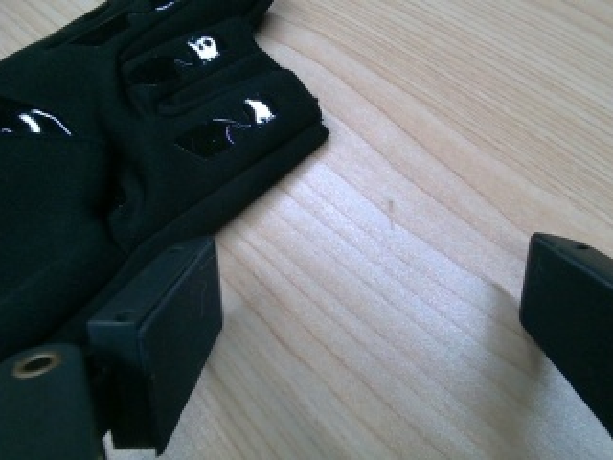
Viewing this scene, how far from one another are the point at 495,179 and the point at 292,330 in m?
0.075

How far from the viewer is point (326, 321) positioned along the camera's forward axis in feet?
0.340

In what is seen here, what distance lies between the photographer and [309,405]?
0.094 metres

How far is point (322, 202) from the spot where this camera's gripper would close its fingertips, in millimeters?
21

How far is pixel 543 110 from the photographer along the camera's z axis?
5.32 inches

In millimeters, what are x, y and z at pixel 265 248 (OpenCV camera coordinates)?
(-11, 5, 115)

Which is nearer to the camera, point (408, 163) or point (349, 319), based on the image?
point (349, 319)

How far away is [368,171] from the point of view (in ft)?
0.412

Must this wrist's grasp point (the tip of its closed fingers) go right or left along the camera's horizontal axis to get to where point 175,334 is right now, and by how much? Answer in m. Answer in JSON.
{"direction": "left", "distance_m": 0.038}

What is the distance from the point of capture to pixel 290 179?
4.95 inches

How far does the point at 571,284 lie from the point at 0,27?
21.0 centimetres

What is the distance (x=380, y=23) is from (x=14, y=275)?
0.478 feet

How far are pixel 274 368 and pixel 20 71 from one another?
11.5 cm

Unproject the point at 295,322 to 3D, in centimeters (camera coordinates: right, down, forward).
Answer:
(-0.2, 2.3, 10.4)

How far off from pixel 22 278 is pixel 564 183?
0.483ft

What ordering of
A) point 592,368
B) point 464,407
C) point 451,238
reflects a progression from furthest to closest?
1. point 451,238
2. point 464,407
3. point 592,368

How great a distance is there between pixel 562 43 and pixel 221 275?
0.151 meters

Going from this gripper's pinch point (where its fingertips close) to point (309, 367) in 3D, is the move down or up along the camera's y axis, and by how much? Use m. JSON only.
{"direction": "down", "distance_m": 0.026}

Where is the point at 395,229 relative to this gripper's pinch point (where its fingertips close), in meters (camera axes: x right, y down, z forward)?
(0.009, -0.007, 0.004)

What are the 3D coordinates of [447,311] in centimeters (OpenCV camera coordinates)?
(3.6, 2.0, 10.2)

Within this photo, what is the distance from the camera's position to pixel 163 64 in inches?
5.00

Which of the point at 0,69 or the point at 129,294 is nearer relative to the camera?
the point at 129,294

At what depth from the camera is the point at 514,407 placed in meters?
0.090

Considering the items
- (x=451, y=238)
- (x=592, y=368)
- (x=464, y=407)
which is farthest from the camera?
(x=451, y=238)

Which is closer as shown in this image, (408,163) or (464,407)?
(464,407)

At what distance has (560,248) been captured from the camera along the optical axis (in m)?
0.077

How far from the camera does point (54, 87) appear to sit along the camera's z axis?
0.409 feet
